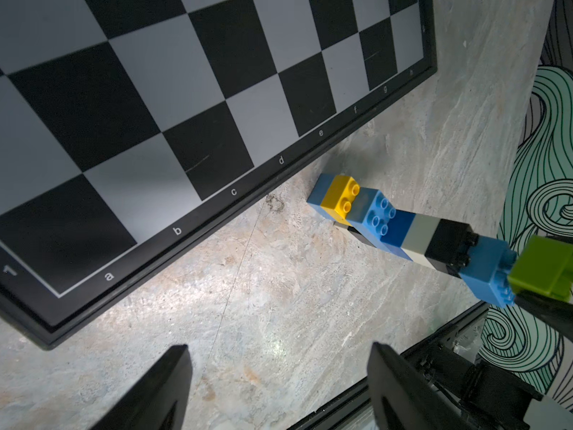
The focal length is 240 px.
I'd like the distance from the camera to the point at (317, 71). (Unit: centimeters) 16.8 centimeters
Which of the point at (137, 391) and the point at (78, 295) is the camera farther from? the point at (78, 295)
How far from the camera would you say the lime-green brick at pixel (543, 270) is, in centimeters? 16.6 centimeters
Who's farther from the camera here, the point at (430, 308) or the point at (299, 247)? the point at (430, 308)
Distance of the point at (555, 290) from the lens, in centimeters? 15.8 centimeters
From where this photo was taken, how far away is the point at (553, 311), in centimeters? 16.5 centimeters
